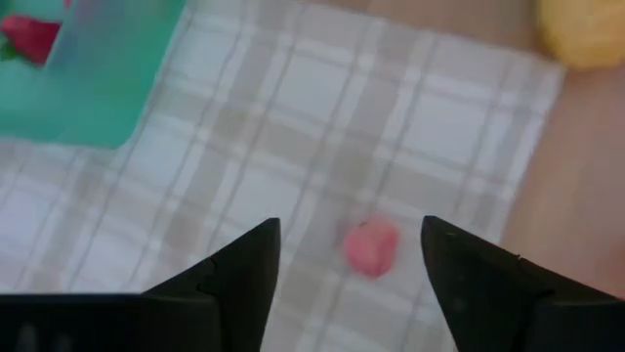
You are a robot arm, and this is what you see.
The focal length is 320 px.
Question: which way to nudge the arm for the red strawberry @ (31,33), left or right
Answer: left

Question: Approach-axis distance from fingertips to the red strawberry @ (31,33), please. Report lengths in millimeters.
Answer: 120

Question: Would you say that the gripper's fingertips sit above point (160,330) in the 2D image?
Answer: yes

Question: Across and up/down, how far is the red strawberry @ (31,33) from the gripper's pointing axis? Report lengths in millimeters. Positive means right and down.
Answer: [-189, -74]

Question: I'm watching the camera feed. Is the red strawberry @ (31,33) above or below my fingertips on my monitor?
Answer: above

